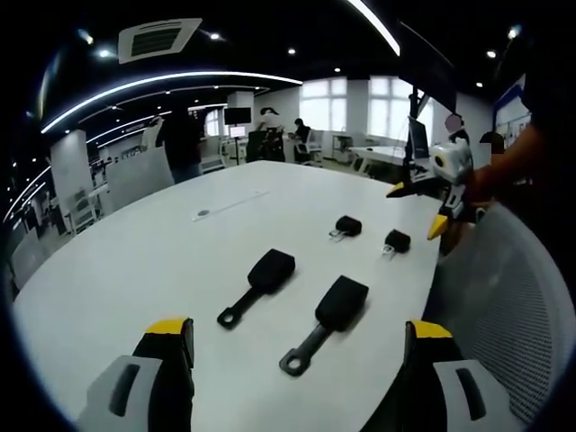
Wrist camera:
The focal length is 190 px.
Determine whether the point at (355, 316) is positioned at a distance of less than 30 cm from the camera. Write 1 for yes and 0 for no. 1
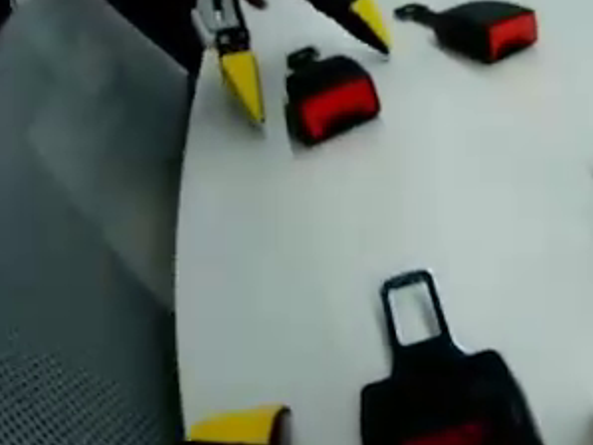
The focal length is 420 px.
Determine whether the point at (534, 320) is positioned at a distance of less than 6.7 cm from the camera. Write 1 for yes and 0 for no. 0
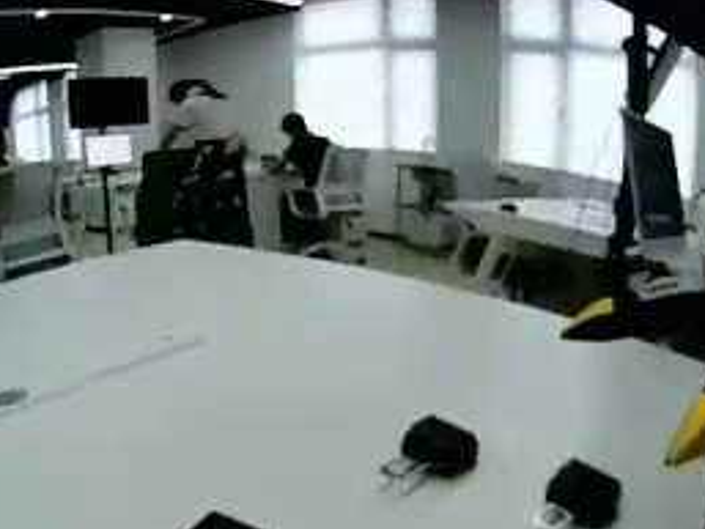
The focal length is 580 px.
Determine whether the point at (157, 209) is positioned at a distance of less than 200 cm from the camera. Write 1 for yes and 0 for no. 0
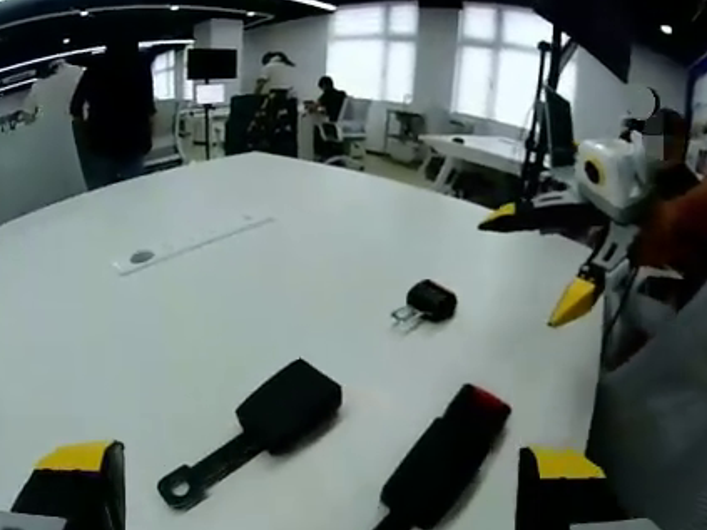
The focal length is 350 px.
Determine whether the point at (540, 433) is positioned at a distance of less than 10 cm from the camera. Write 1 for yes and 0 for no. 0
